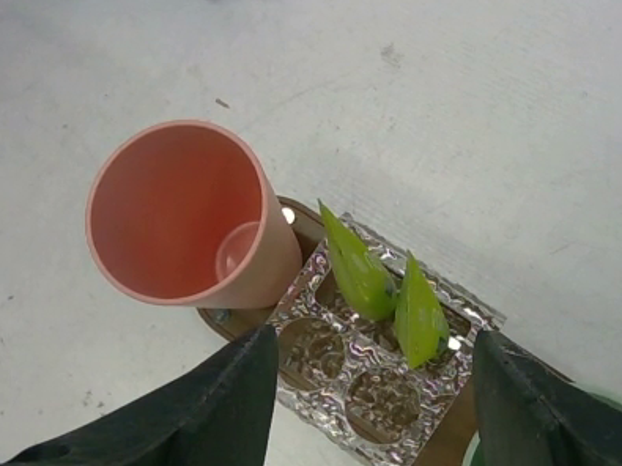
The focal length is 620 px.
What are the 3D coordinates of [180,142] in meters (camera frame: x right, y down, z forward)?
(-0.063, -0.044, 0.314)

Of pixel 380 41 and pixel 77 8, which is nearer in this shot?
pixel 380 41

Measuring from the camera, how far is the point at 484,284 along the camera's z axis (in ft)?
1.321

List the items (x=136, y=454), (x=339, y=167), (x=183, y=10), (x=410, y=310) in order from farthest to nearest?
(x=183, y=10), (x=339, y=167), (x=410, y=310), (x=136, y=454)

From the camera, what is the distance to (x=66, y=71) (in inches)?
20.12

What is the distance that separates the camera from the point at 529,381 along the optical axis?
4.00 inches

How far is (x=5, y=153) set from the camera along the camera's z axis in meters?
0.505

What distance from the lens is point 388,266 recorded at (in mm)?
307

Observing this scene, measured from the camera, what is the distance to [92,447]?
0.079 m

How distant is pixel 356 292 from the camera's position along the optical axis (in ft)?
0.886

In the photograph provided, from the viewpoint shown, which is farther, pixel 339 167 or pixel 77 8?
pixel 77 8

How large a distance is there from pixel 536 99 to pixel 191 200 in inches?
9.65

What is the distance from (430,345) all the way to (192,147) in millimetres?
154

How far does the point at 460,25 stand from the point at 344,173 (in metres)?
0.139

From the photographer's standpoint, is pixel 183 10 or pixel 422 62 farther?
pixel 183 10

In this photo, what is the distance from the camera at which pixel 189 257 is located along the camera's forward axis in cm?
38.6

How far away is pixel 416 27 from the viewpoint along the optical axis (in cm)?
45.8

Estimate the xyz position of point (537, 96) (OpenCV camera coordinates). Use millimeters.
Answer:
(160, -96, 425)

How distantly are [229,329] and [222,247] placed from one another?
0.055 metres

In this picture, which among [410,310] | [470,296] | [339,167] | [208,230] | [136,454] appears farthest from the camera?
[339,167]

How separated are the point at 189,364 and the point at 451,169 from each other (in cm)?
22.5

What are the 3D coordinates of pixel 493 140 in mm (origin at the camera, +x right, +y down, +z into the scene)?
(128, -64, 425)

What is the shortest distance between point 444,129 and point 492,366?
334 millimetres
